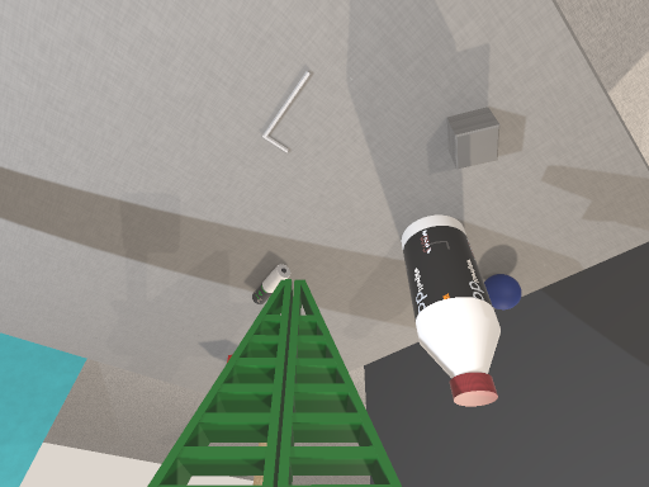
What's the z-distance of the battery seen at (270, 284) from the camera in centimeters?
39.4 centimeters
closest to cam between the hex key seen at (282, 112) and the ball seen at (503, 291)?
the hex key
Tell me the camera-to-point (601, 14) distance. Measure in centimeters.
72.4 centimeters
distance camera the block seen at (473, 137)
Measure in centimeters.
24.4 centimeters
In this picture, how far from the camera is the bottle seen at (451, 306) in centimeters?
26.5 centimeters
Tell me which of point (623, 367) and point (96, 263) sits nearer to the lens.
point (96, 263)
